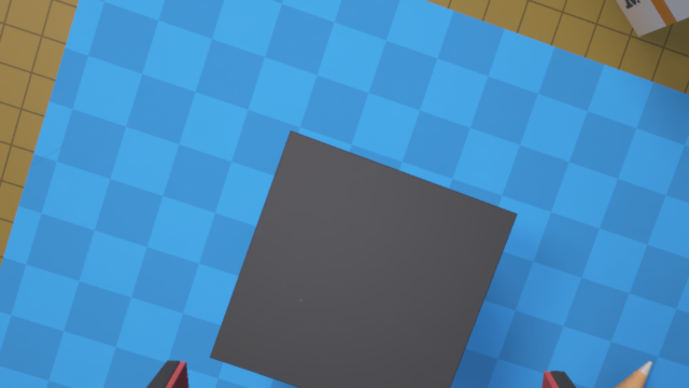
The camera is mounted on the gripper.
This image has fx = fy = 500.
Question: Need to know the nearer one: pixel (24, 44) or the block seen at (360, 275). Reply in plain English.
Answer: I'd say the block seen at (360, 275).

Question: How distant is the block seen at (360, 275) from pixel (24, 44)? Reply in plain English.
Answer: I get 0.154 meters.

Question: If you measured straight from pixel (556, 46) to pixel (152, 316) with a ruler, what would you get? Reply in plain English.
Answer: The distance is about 0.185 meters.

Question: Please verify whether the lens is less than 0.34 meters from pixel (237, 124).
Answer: Yep

